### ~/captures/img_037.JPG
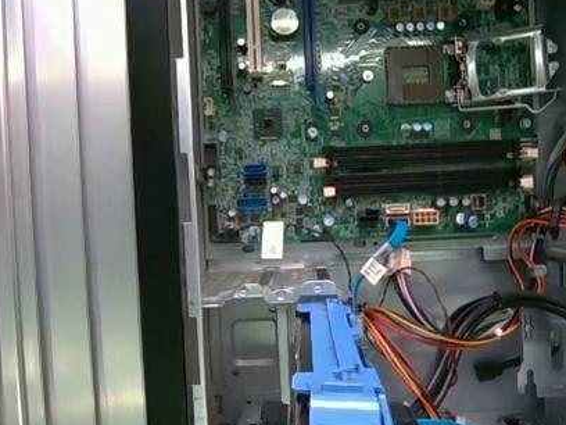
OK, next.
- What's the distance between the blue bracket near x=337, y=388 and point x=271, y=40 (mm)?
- 317 mm
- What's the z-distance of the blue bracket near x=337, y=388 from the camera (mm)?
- 138 mm
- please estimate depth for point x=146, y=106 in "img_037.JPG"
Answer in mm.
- 251 mm
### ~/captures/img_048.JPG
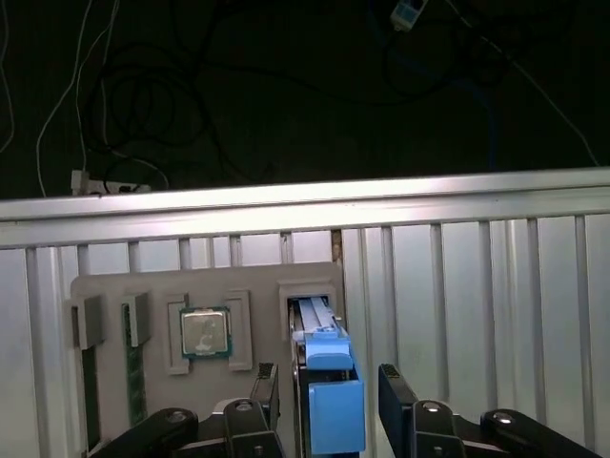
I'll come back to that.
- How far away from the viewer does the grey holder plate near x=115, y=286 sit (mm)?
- 284 mm
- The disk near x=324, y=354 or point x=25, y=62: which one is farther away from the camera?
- Point x=25, y=62
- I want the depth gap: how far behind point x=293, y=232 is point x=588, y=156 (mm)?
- 858 mm
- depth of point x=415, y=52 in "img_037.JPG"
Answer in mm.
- 399 mm
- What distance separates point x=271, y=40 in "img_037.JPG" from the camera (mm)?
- 404 mm
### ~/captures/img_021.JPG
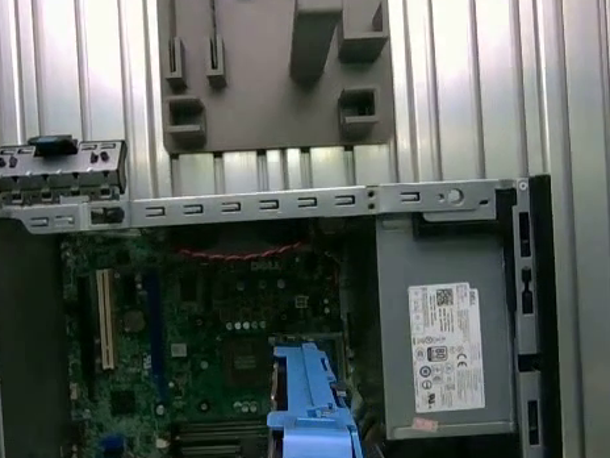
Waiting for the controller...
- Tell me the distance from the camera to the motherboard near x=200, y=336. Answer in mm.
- 450 mm
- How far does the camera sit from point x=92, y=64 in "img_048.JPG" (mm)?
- 1105 mm
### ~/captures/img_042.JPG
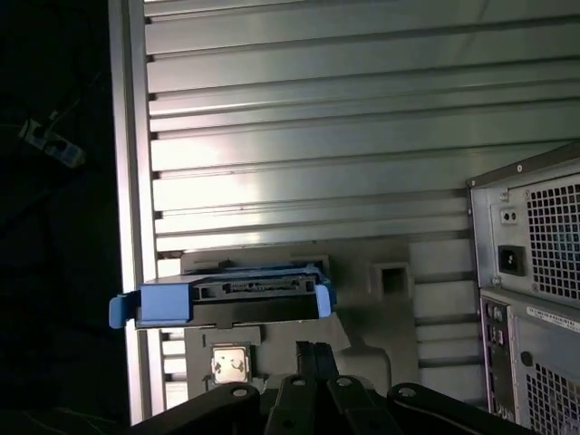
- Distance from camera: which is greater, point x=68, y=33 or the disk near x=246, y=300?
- Point x=68, y=33
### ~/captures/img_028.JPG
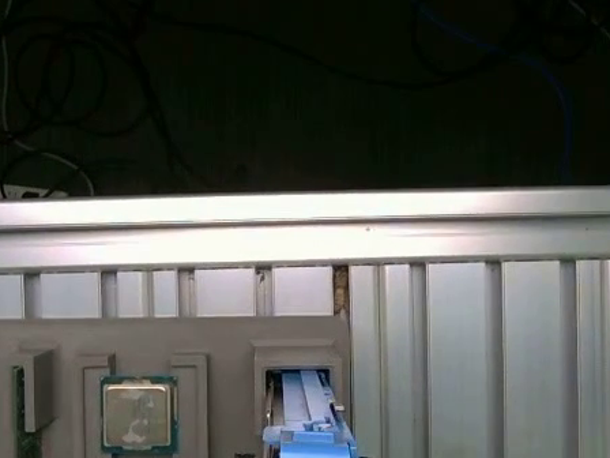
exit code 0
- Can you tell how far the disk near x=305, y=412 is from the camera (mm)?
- 176 mm
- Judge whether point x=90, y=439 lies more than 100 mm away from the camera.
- Yes
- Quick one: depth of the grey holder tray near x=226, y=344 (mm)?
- 264 mm
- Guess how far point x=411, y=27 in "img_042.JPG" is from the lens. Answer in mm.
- 349 mm
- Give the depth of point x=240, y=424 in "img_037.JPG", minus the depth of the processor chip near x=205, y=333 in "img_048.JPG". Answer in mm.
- 112 mm
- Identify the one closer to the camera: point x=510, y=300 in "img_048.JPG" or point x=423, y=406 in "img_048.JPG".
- Point x=423, y=406 in "img_048.JPG"
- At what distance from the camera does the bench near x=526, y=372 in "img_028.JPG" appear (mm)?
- 283 mm
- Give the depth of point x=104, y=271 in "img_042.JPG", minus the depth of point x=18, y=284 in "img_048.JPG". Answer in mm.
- 896 mm
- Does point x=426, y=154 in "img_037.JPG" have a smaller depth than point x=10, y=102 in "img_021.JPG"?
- Yes
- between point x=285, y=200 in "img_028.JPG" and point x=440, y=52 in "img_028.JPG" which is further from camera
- Point x=440, y=52 in "img_028.JPG"
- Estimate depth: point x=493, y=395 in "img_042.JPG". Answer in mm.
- 314 mm
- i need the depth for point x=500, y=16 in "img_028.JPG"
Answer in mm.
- 1164 mm
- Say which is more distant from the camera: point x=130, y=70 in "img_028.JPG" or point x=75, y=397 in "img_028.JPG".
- Point x=130, y=70 in "img_028.JPG"
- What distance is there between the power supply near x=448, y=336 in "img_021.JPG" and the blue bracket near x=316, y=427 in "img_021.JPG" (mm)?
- 204 mm
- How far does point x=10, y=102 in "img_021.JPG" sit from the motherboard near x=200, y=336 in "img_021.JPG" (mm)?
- 277 mm
